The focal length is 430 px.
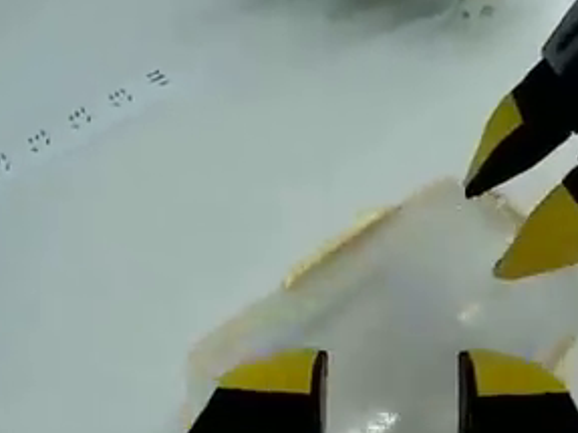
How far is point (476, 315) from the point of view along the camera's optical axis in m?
0.240

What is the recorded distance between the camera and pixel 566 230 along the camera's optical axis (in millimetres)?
116

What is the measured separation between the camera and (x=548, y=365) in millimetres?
214

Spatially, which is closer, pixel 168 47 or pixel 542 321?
pixel 542 321

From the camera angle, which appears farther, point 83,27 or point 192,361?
point 83,27

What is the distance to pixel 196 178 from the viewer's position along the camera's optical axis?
30.1 centimetres

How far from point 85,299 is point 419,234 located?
22.1 cm

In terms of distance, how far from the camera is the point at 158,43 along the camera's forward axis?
1.357ft

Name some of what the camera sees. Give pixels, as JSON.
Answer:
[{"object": "yellow latch", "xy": [341, 244]}, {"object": "white table", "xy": [19, 260]}, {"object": "clear container", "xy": [401, 323]}]

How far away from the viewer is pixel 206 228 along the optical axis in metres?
0.275

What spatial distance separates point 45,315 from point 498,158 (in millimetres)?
266

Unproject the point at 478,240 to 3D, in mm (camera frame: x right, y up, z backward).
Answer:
(129, -19, -273)

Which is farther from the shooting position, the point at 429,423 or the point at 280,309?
the point at 280,309

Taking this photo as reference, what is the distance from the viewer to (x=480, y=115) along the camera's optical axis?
362mm

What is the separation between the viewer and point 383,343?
231 millimetres

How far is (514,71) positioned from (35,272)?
0.506m

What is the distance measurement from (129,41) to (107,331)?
32.0 cm

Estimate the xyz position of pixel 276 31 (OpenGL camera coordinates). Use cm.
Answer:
(-2.0, 20.0, -43.7)
